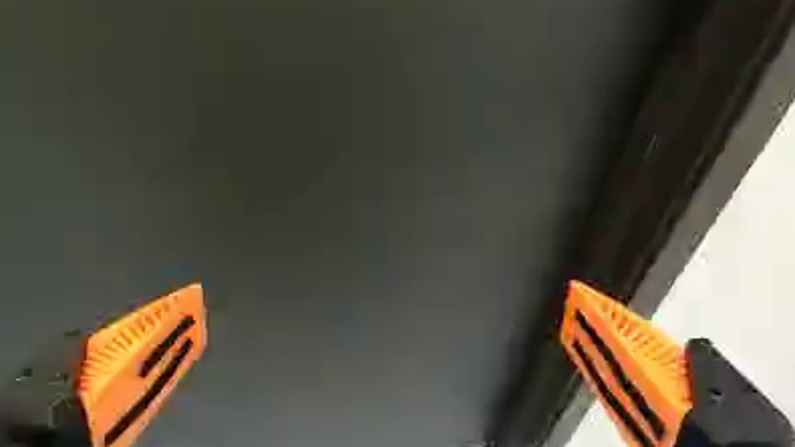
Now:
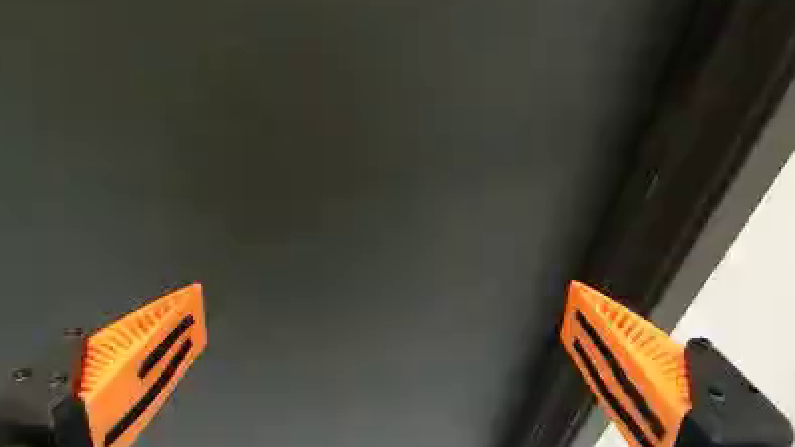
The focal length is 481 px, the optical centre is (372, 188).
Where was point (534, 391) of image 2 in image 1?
[531, 358]
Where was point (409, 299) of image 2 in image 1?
[407, 262]
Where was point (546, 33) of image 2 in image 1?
out of view
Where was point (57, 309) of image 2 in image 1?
[57, 269]
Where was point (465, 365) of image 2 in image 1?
[463, 331]
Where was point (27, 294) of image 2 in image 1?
[27, 254]
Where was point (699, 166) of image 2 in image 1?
[698, 121]
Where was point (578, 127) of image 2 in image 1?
[577, 85]
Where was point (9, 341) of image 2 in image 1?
[9, 302]
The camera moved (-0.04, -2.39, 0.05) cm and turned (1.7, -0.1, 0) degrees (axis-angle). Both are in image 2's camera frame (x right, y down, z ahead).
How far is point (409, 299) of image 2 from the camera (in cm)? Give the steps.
Same point in image 1: (407, 262)
Lens distortion: small
Without the rotation = (407, 262) rotated by (-1.7, 0.1, 0) degrees = (408, 277)
Shift in y = 277 − 299 = -22 px
Pixels from centre = 277 − 188 = 89 px
Depth = (focal length × move down − pixels from centre × move ahead) ÷ shift = (481 × (-2.39) − 89 × 0.05) ÷ (-22) = (-1149.59 − 4.45) ÷ (-22) = -1154.04 ÷ (-22) = 52.5 cm
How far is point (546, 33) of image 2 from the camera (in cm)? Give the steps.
Same point in image 1: out of view, so can't triangulate
Depth ≈ 35.4 cm
